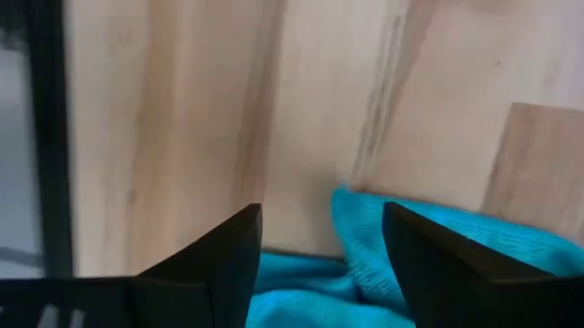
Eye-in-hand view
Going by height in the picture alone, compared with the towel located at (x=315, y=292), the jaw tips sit higher.
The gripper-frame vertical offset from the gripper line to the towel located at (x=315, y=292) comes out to 4.5 centimetres down.
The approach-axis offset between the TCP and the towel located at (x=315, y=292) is 1.0 centimetres.
